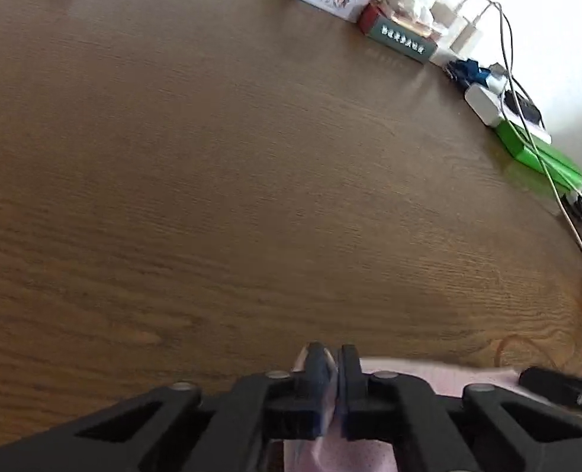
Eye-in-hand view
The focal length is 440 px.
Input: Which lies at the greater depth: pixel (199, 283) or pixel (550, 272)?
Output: pixel (550, 272)
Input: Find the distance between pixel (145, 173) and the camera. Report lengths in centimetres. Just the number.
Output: 20.7
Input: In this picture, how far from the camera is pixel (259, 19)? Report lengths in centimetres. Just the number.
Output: 41.2
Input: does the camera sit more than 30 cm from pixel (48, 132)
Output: no
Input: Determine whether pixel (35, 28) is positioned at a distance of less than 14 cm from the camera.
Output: no
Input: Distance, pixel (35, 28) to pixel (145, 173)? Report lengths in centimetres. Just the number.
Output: 15.9
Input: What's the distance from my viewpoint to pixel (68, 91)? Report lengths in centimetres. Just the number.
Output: 22.0
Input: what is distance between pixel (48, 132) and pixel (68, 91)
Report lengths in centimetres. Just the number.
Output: 3.9
